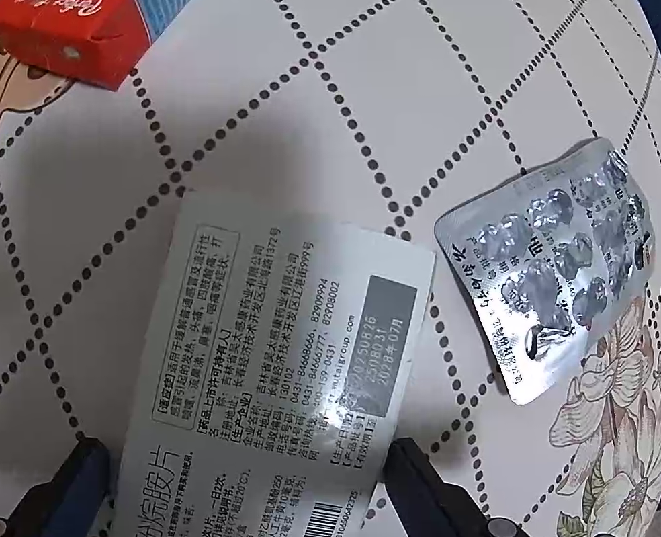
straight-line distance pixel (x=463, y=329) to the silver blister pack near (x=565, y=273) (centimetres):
4.1
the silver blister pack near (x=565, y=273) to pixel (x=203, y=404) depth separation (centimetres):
2.6
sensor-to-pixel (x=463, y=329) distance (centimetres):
10.6
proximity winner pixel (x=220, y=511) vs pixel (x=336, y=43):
pixel (x=220, y=511)
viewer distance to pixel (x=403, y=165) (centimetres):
10.6
